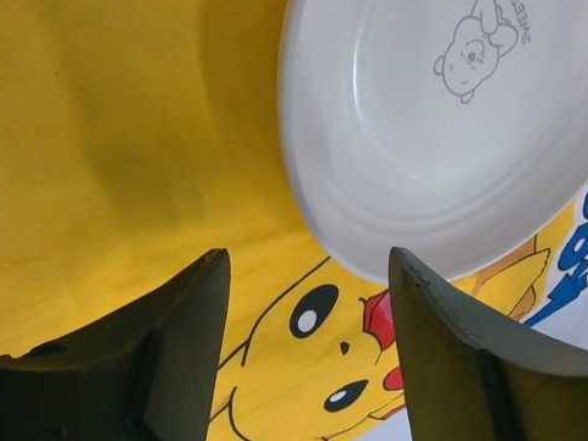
Seen from the camera, of point (97, 288) and point (430, 400) the further one is point (97, 288).
The 3D distance between point (430, 400) and point (97, 288) comes to 11.3 cm.
In camera coordinates, point (3, 1) has a depth of 10.6 cm.
The Euclidean distance from point (426, 284) to point (1, 205) measures 11.3 cm.
